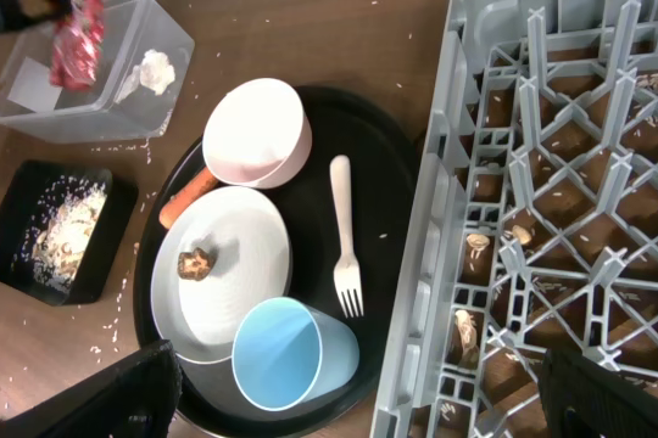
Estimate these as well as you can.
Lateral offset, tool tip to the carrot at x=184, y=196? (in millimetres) Left 200 mm.
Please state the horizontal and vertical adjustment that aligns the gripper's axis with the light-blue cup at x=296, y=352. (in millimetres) Left 50 mm; down 175 mm.
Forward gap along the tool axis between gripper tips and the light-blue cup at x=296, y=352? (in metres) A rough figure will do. 0.19 m.
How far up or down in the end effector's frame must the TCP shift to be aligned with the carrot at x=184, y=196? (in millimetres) Down 96 mm.
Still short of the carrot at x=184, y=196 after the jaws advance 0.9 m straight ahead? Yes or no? No.
